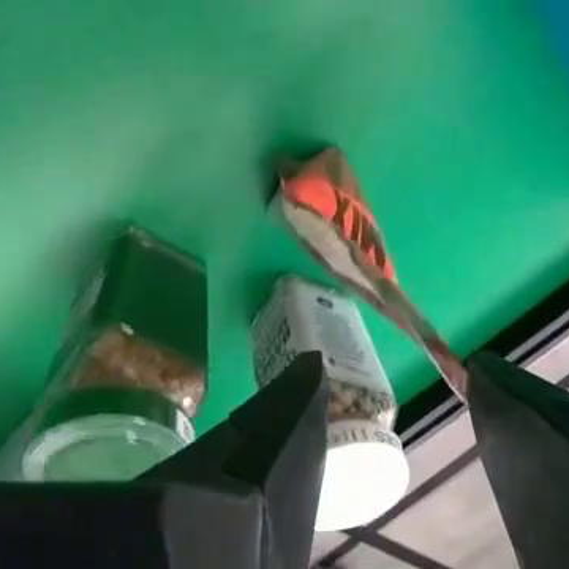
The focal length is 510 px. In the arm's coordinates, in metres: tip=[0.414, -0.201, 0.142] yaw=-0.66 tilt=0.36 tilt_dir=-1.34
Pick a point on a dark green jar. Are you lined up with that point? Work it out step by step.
Dark green jar: pixel (127, 380)
Where the gripper would land: (306, 191)
Gap right in the image ≈ -0.065 m
Gap up in the image ≈ -0.027 m
Image right, in the arm's axes = (cos(yaw), sin(yaw)) = (cos(-0.66), sin(-0.66)) = (0.790, -0.613)
Image up, in the arm's axes = (-sin(yaw), cos(yaw)) = (0.613, 0.790)
Move = gap right × image right + gap up × image up = -0.065 × (0.790, -0.613) + (-0.027) × (0.613, 0.790) = (-0.068, 0.019) m
Goal = tip + move = (0.414, -0.201) + (-0.068, 0.019) = (0.346, -0.182) m
Length of the move = √((-0.068)² + 0.019²) = 0.071 m
Lined up (within 0.02 m)? 0.071 ≥ 0.02, so no
